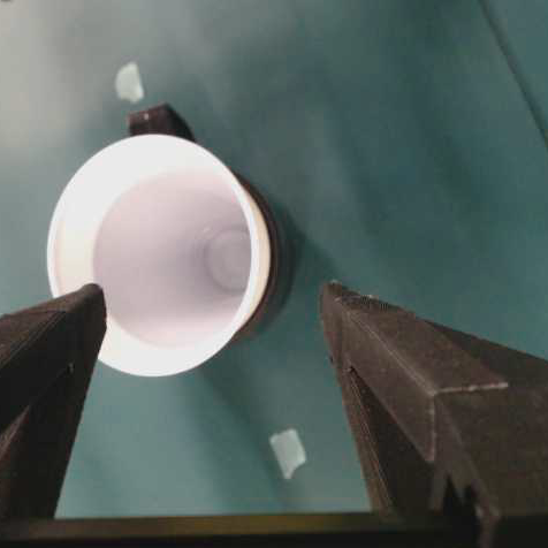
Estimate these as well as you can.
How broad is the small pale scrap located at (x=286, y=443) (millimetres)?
13 millimetres
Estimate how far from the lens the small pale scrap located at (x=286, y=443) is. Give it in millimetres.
330 millimetres
